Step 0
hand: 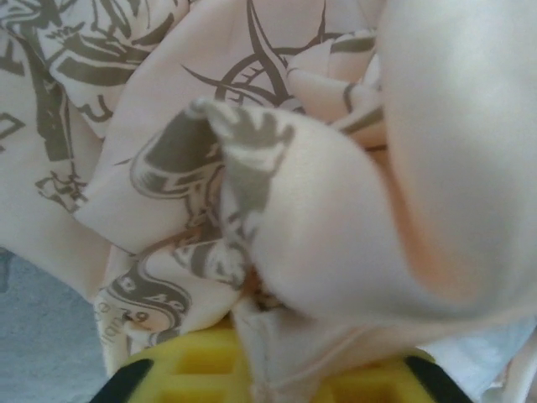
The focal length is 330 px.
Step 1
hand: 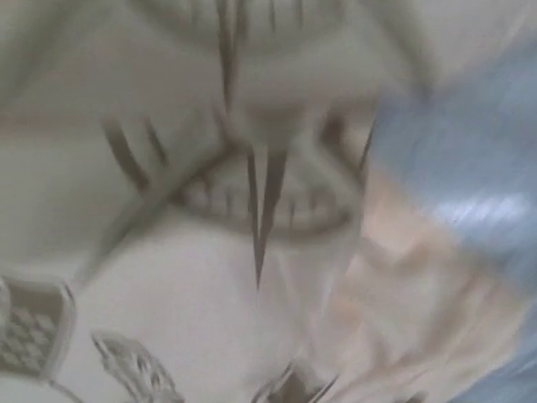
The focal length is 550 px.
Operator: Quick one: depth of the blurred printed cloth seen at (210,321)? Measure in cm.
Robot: 14.8 cm
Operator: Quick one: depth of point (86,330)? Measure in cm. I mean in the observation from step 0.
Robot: 12.9 cm
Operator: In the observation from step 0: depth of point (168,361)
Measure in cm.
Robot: 6.3 cm
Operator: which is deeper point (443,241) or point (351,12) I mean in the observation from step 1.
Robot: point (443,241)
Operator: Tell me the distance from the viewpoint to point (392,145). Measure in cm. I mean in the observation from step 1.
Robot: 13.9 cm
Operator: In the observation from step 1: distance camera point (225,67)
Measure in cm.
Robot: 12.7 cm
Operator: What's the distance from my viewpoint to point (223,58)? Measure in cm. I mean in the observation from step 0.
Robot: 12.5 cm
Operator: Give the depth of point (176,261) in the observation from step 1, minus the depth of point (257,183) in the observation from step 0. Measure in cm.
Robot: 8.7 cm
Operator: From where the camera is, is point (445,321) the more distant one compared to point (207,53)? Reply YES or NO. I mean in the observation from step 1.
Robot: YES
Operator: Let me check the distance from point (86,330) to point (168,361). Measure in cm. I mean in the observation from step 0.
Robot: 8.7 cm
